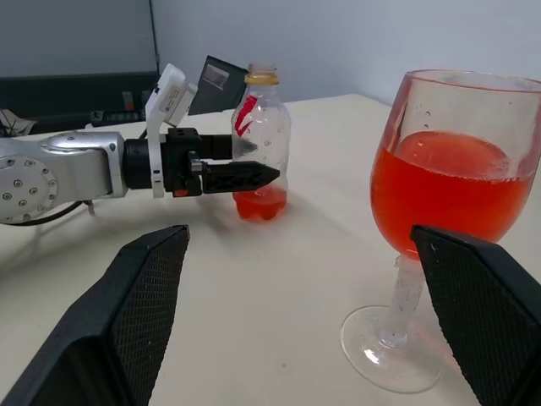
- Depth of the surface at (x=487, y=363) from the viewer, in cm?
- I'd say 6.9cm.
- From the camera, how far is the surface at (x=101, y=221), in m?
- 0.339m from the camera.
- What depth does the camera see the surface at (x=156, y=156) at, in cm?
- It's roughly 29.9cm from the lens.
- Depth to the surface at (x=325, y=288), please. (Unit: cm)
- The camera is 27.2cm from the surface at (x=325, y=288).
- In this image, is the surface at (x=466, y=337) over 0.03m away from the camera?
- yes
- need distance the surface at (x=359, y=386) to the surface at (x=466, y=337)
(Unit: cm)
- Best guess: 14.9cm.
